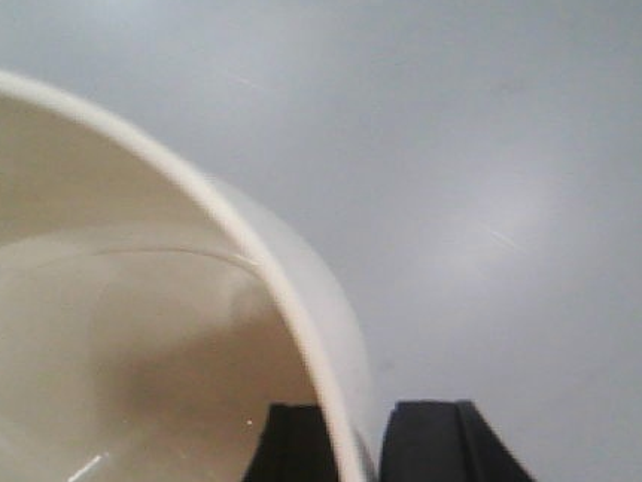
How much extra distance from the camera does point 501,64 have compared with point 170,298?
Approximately 5 ft.
